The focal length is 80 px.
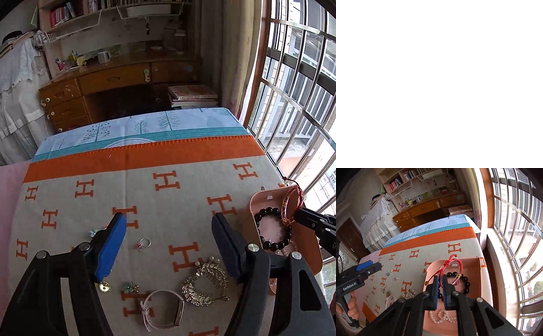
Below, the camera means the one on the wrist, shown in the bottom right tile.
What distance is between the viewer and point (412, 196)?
117.0 centimetres

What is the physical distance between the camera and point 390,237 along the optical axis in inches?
51.27

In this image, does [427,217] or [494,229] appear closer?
[494,229]

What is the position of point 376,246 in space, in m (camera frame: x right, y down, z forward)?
(-1.538, -0.270, 1.459)

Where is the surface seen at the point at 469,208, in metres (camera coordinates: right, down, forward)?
(0.317, -0.515, 0.674)

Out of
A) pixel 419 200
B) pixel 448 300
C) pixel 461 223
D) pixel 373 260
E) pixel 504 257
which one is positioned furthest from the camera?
pixel 419 200

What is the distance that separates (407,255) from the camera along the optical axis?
34.5 centimetres

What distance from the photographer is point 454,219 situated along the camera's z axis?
40.7cm

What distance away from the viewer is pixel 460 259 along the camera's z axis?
186 mm

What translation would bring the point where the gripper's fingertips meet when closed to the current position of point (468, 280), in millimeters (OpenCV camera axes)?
(72, 24, 60)

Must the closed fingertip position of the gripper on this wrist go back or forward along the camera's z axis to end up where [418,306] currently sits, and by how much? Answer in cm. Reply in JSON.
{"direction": "back", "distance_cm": 7.0}

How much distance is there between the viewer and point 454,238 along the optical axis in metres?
0.308

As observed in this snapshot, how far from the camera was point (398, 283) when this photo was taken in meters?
0.266

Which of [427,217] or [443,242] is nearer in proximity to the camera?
[443,242]

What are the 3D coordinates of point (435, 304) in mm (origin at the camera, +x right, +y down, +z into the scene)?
(-4, 47, 69)

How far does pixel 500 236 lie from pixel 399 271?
0.894 m

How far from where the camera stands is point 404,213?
3.326 feet

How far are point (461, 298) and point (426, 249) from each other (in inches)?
10.74

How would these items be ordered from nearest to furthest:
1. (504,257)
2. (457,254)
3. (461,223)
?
(457,254) → (461,223) → (504,257)

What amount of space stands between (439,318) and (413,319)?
0.494 ft

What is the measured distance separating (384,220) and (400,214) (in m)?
0.365

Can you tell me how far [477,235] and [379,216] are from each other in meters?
1.661

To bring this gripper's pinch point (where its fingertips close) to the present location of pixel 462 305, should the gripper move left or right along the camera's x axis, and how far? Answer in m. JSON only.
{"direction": "right", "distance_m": 0.019}

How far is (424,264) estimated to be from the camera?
0.917ft

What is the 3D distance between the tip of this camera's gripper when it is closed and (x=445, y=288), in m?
0.040

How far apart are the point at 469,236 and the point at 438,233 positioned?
0.150 meters
